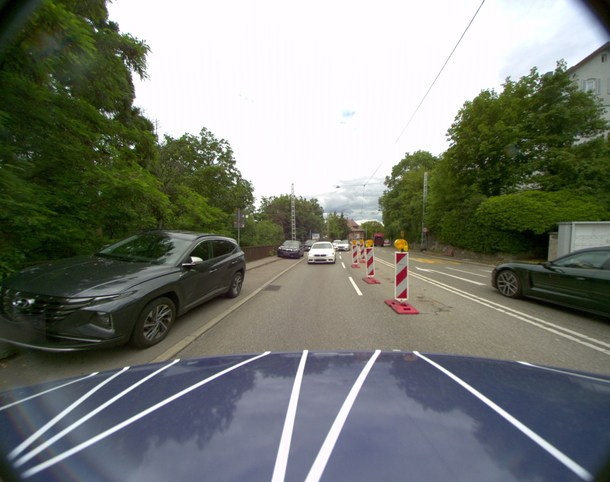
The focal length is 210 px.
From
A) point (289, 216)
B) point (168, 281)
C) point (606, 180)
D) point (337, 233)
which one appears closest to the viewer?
point (168, 281)

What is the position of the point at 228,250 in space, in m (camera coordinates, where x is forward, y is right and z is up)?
(5.54, -2.00, -0.17)

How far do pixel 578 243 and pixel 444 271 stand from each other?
6.43 meters

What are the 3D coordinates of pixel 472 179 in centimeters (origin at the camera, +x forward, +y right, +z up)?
(1600, 1244, 477)

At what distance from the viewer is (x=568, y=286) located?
4.21m

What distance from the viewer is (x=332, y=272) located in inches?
436

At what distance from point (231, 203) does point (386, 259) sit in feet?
42.0

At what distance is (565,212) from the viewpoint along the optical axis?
1129cm

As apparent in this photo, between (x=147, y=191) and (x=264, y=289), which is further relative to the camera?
(x=264, y=289)

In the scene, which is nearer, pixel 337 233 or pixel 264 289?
pixel 264 289

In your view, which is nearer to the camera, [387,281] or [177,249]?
[177,249]

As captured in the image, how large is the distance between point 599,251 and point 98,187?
64.1 feet

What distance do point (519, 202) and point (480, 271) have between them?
466cm

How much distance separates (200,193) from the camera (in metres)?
21.4

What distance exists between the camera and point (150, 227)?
4.90 meters

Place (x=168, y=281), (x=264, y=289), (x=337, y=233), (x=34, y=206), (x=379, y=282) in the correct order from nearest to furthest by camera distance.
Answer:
(x=168, y=281)
(x=34, y=206)
(x=264, y=289)
(x=379, y=282)
(x=337, y=233)

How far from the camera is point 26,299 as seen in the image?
2.40 meters

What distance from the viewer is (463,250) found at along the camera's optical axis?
1811 centimetres

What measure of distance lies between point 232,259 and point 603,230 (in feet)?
56.1

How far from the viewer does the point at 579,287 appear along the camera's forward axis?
3984mm

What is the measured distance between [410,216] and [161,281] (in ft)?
101

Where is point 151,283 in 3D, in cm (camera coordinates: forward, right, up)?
(307, -222, -58)

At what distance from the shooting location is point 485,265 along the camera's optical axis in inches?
525
